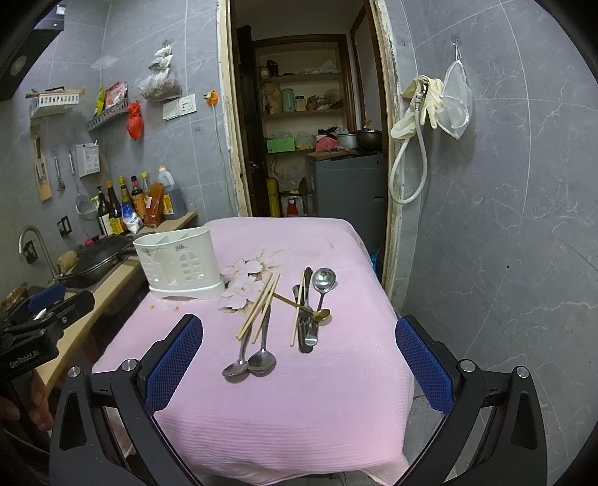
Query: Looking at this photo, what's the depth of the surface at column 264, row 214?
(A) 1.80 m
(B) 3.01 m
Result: A
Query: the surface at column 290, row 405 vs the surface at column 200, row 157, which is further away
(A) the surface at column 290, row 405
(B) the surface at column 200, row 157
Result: B
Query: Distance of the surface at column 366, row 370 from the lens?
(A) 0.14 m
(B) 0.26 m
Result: B
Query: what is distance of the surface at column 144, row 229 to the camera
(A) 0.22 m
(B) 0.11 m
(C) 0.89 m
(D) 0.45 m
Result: C
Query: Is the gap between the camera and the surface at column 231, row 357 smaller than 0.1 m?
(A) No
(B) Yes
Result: A
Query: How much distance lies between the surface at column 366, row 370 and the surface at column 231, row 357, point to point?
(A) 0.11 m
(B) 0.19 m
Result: B
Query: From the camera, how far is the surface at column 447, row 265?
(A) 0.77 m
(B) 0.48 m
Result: A
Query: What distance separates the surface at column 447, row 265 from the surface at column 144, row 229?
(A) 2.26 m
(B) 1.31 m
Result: B
